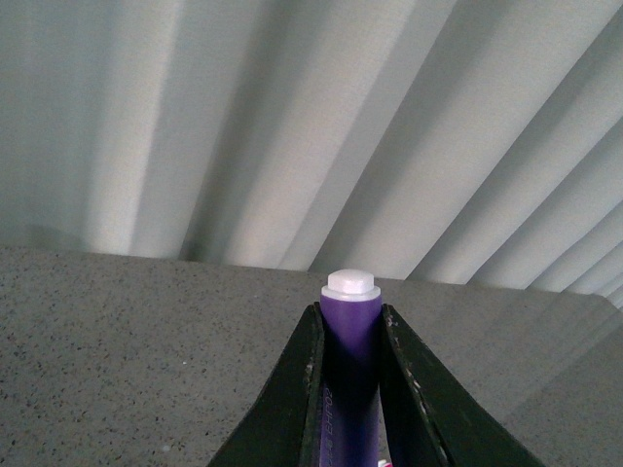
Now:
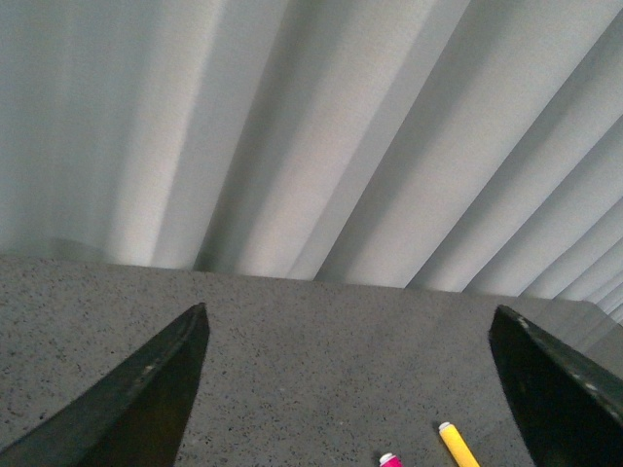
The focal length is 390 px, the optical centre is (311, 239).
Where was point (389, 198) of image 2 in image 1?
[389, 184]
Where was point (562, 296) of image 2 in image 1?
[570, 289]
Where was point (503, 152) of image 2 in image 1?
[512, 134]
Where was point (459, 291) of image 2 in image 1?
[464, 283]
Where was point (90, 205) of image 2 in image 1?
[63, 189]
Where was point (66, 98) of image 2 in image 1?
[27, 68]
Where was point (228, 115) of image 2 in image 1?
[208, 88]
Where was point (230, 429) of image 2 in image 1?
[207, 434]
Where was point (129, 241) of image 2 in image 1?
[106, 228]
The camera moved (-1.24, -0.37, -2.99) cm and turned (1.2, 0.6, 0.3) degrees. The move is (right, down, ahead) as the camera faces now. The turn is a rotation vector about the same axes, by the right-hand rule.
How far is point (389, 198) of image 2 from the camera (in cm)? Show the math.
Match in image 1: (389, 184)
Lens distortion: small
Corrected for the turn = (389, 184) rotated by (-1.2, -0.6, -0.3) degrees = (384, 192)
Disparity in y = 192 - 198 = -6 px, too small to triangulate
Depth ~ 47.9 cm
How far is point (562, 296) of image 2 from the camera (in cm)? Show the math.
Match in image 1: (570, 289)
Lens distortion: small
Corrected for the turn = (570, 289) rotated by (-1.2, -0.6, -0.3) degrees = (565, 296)
Disparity in x = 565 - 562 = 3 px, too small to triangulate
Depth ~ 81.4 cm
